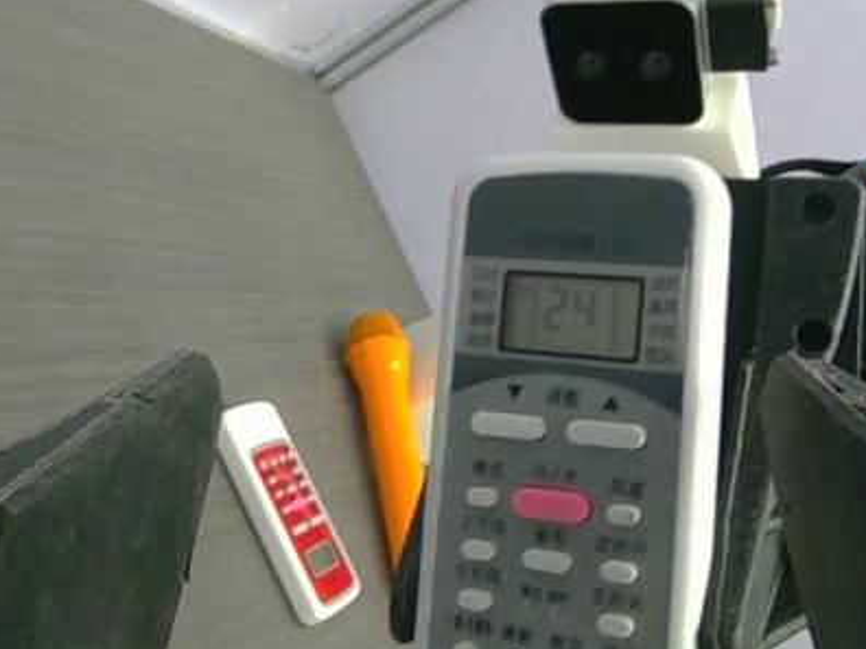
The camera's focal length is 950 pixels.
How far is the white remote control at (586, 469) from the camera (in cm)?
16.8
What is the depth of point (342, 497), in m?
0.640
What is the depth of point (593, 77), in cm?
25.7
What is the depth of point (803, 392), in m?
0.131
